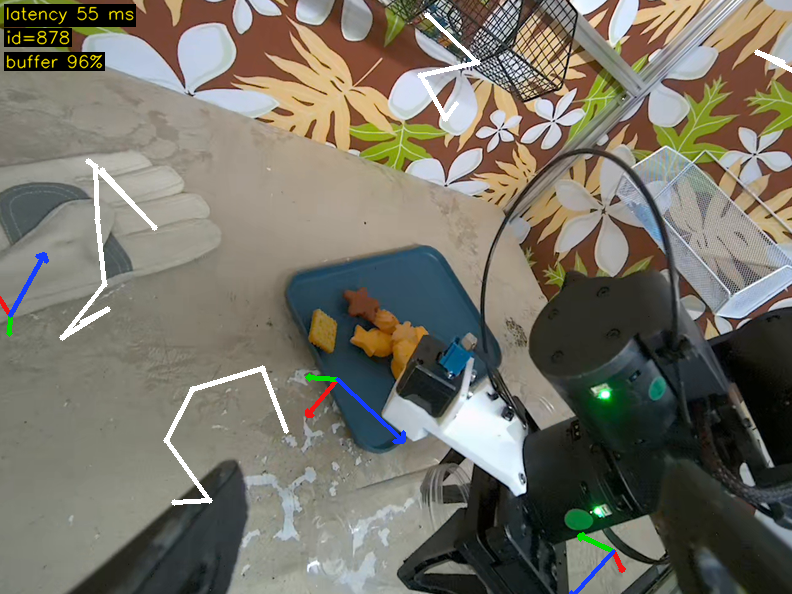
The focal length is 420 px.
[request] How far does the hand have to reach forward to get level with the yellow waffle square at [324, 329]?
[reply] about 327 mm
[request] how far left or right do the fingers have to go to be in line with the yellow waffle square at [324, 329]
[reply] left 148 mm
